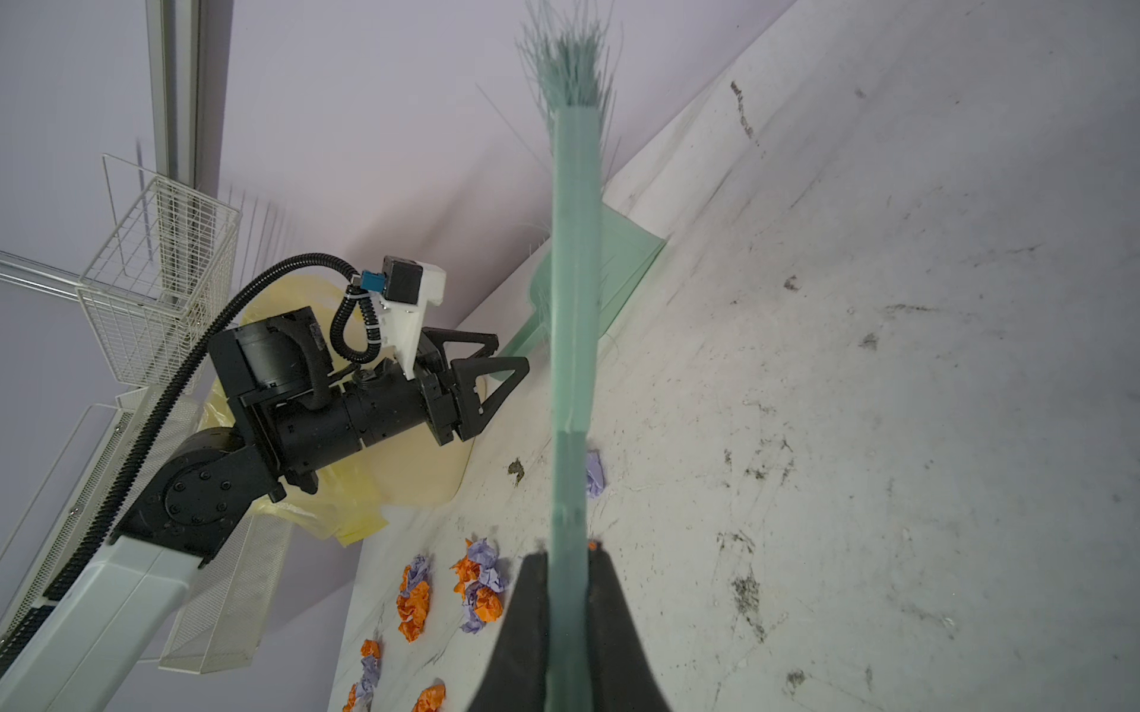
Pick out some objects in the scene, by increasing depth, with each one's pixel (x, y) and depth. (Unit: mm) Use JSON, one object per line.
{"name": "purple crumpled paper", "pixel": [595, 470], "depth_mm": 323}
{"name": "orange crumpled paper", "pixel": [488, 607], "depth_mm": 365}
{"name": "purple crumpled paper", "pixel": [472, 623], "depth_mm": 376}
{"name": "orange crumpled paper", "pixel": [468, 571], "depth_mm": 399}
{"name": "purple crumpled paper", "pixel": [480, 552], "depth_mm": 400}
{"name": "orange crumpled paper", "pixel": [412, 610], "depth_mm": 481}
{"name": "purple crumpled paper", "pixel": [419, 571], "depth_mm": 499}
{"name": "purple crumpled paper", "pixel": [370, 676], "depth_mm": 527}

